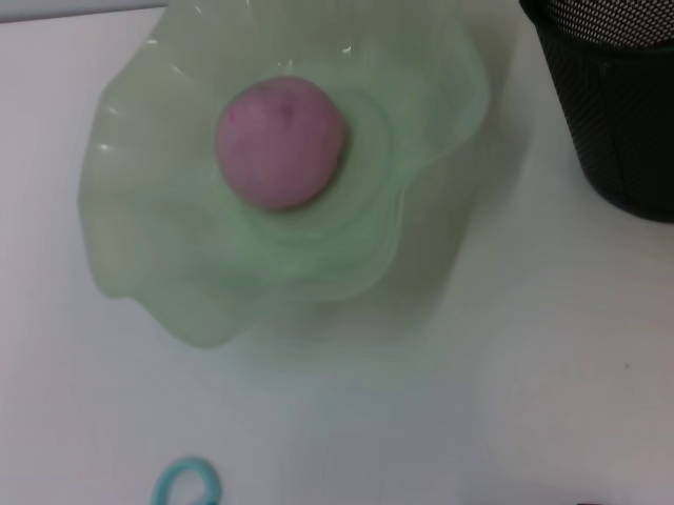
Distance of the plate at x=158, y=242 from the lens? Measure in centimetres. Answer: 31.9 centimetres
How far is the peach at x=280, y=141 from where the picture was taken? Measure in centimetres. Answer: 29.0 centimetres
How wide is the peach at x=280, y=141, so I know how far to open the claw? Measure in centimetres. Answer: 6.5 centimetres
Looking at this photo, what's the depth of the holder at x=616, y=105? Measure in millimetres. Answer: 180 millimetres
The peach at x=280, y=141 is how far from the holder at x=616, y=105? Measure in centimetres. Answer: 15.2 centimetres
